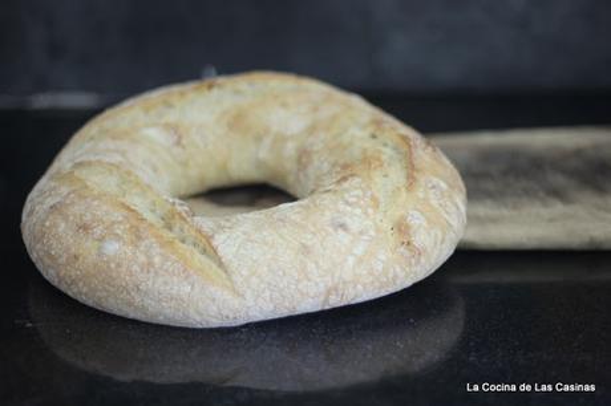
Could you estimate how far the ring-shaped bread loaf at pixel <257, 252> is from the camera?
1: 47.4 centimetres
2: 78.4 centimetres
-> 2
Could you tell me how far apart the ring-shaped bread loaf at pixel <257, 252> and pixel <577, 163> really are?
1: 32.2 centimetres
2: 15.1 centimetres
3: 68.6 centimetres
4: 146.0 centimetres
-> 1
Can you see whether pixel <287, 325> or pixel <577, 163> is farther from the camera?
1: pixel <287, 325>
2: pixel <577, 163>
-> 2
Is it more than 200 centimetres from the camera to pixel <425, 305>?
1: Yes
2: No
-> 2
